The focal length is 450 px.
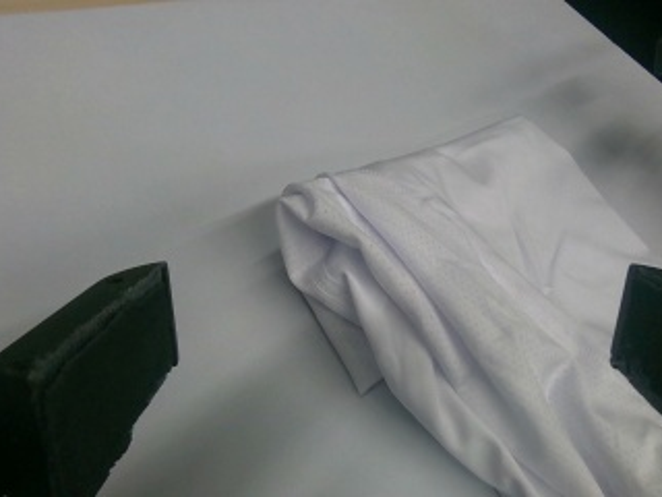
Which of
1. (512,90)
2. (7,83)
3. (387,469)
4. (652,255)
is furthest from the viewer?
(512,90)

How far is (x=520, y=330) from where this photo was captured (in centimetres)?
15.6

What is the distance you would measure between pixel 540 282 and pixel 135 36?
0.757 feet

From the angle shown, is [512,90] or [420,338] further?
[512,90]

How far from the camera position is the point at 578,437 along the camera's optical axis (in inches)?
6.64

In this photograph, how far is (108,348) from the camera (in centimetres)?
6.8

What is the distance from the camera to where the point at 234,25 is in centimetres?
25.2

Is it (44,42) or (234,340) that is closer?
(234,340)

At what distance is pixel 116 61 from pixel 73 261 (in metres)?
0.107

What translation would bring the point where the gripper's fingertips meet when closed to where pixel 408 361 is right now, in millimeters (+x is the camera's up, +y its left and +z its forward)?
(-32, -10, 38)

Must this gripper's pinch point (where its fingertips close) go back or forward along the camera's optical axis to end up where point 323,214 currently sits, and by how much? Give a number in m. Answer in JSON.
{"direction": "forward", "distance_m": 0.038}

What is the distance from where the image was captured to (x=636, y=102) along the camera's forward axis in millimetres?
394

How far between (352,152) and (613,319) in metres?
0.156

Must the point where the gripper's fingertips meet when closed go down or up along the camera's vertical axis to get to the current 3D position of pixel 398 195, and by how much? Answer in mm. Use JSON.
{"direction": "up", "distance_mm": 27}

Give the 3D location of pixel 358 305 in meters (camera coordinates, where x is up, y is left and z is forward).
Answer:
(-0.019, -0.010, 0.152)

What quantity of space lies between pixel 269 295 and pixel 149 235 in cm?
4.7

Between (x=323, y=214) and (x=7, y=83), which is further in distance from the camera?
(x=7, y=83)

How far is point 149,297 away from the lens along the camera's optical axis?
0.080 metres

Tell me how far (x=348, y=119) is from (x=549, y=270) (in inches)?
5.10

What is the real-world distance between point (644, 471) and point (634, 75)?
1.365 feet

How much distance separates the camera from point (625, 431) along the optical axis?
0.569 ft

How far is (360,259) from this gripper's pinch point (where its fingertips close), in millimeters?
44

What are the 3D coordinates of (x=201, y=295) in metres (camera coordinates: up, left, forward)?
(-0.016, 0.044, 0.155)

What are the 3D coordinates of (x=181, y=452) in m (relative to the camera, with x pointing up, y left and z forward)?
(-0.057, 0.042, 0.128)

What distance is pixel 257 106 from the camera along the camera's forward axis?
219mm

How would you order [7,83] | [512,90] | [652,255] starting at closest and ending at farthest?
[7,83], [652,255], [512,90]

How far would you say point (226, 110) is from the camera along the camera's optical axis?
0.210 meters
